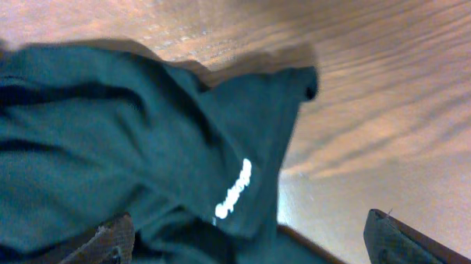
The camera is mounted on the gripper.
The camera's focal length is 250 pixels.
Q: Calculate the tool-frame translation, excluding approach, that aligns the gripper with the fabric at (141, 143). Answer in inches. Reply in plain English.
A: In the end effector's frame, pointing the fingers straight at the fabric at (141, 143) calls for a shift of 3.5 in to the left and 0.8 in down.
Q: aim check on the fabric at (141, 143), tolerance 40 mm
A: No.
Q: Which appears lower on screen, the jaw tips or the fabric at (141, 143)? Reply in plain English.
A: In the camera image, the jaw tips appear lower than the fabric at (141, 143).
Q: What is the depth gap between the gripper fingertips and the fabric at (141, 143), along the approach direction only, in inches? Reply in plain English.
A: In the gripper's forward direction, the gap from the tips to the fabric at (141, 143) measures 4.7 in.
